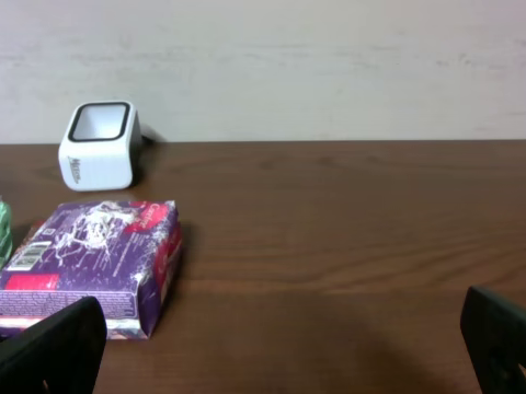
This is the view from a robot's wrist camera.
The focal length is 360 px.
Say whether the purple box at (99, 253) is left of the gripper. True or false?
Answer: true
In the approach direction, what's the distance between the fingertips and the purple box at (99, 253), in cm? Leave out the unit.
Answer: 15.9
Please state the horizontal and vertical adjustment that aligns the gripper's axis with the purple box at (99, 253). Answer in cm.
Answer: 13.8 left, then 8.4 down
